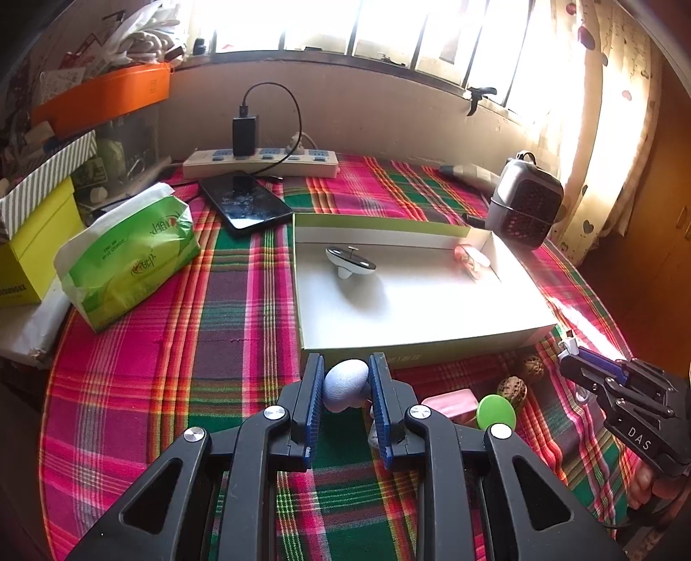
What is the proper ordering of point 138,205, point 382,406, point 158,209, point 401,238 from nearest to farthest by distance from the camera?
point 382,406 → point 138,205 → point 158,209 → point 401,238

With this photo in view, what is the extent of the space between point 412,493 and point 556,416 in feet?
0.526

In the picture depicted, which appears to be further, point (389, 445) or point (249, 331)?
point (249, 331)

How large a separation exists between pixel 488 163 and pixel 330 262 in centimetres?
62.2

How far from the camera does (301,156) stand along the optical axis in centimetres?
39.1

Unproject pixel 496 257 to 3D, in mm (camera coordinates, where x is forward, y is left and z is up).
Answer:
(287, -186, 44)

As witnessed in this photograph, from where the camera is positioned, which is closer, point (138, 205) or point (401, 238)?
point (138, 205)

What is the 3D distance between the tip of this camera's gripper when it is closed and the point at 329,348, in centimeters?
1.9

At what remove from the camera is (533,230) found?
0.322 metres

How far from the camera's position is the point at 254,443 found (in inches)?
2.44

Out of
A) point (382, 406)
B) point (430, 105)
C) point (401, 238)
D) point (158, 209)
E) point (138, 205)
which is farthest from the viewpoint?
point (430, 105)

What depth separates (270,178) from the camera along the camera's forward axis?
0.369 meters

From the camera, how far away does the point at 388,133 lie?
51.3cm

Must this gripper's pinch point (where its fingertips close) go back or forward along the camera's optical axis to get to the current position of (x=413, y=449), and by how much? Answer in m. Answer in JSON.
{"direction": "back", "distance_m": 0.065}

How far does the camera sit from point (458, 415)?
0.143 m

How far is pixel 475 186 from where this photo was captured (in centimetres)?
49.2

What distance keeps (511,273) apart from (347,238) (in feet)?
0.634

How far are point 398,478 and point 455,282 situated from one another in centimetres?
20.1

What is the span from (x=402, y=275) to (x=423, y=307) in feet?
0.135

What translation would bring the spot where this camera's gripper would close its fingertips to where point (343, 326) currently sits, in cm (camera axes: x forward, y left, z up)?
(7.4, 0.1, 1.0)

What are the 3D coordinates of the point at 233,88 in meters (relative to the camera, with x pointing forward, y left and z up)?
(0.375, 0.220, 0.404)

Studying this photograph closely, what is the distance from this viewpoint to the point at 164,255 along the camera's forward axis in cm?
18.5

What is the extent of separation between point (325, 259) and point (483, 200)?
0.413 m

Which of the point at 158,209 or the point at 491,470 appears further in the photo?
the point at 158,209

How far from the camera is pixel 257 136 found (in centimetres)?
36.0

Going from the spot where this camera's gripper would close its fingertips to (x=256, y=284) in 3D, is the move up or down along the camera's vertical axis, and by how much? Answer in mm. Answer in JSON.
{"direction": "up", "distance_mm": 43}

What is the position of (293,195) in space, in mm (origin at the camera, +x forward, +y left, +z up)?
(337, 70, 133)
